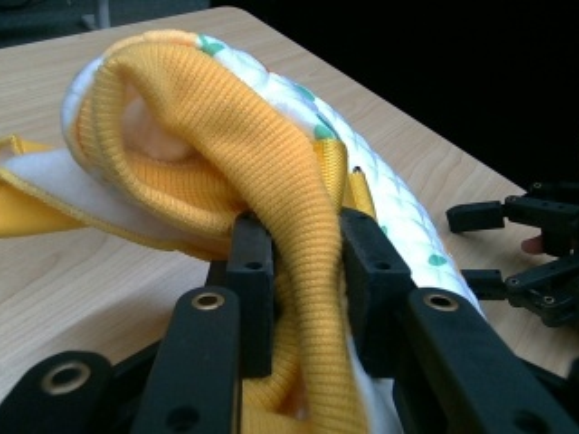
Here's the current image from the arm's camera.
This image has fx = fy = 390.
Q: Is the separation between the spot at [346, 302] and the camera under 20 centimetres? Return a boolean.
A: True
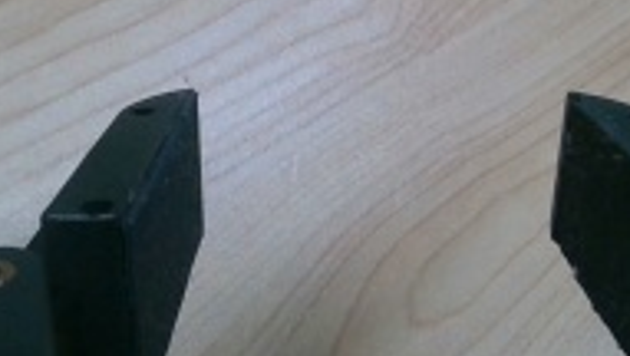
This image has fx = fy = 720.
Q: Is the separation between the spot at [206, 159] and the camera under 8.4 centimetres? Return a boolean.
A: False
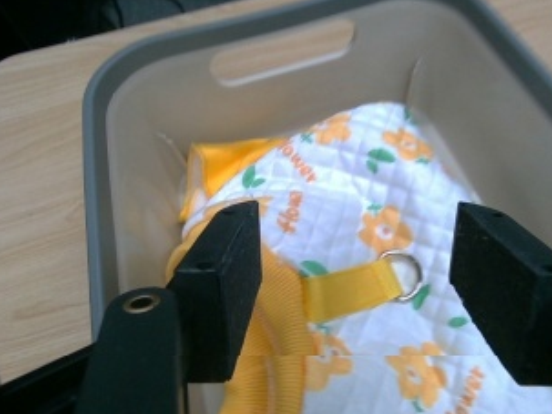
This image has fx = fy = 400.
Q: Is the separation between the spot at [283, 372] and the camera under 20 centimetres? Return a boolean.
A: True
